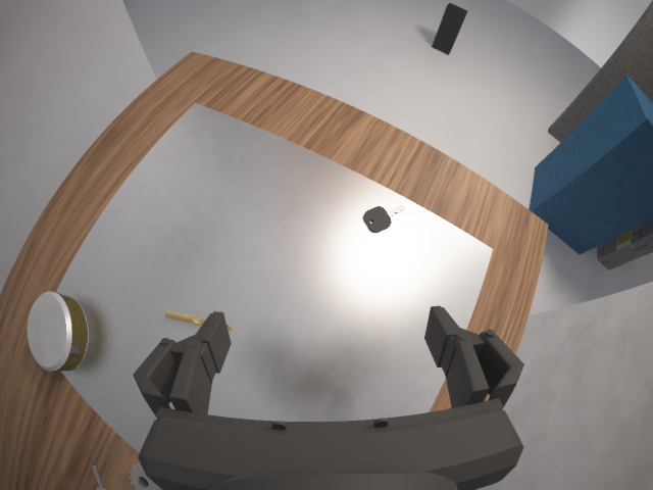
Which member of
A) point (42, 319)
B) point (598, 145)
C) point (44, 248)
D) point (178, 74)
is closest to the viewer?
point (42, 319)

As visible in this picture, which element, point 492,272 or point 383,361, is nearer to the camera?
point 383,361

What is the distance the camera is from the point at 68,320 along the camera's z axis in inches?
7.63

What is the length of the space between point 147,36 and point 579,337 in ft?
8.929

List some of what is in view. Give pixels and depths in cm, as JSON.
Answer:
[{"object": "key", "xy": [381, 217], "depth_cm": 27.8}, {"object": "can", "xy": [57, 332], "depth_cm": 18.6}, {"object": "gear", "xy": [140, 479], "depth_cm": 16.3}]

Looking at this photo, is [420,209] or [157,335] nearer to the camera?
[157,335]

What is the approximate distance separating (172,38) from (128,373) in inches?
84.68

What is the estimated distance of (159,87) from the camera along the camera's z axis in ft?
1.102

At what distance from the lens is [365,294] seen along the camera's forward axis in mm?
255

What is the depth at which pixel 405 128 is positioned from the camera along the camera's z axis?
119.6 centimetres

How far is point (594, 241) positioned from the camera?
0.918 metres

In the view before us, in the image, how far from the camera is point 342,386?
8.95 inches

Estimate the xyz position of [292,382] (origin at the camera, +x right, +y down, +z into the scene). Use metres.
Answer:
(-0.029, 0.118, 0.226)

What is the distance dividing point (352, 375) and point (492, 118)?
5.223ft

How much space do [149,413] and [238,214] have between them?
219mm

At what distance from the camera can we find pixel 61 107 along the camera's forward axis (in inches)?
13.13

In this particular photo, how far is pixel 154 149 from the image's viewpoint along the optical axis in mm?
297

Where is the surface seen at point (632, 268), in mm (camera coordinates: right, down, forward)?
(1914, 150, 1054)
